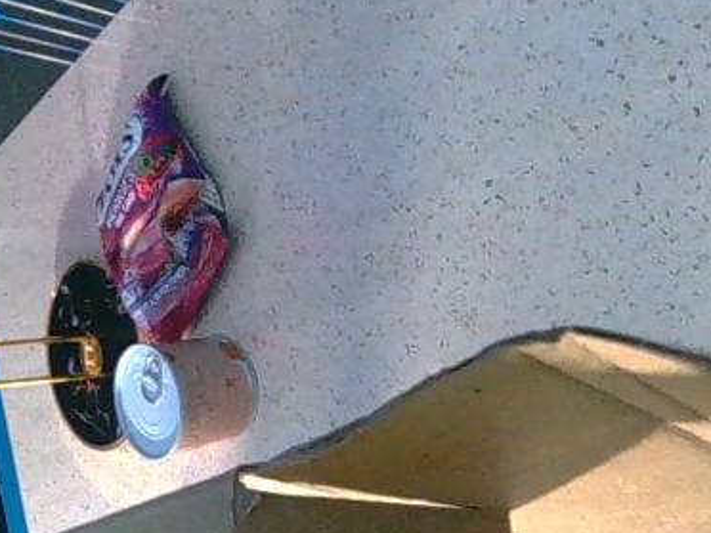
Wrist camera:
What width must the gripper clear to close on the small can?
About 2.6 inches
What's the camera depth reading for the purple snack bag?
About 19.4 inches
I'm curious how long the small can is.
About 3.8 inches
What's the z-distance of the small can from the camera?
About 18.1 inches
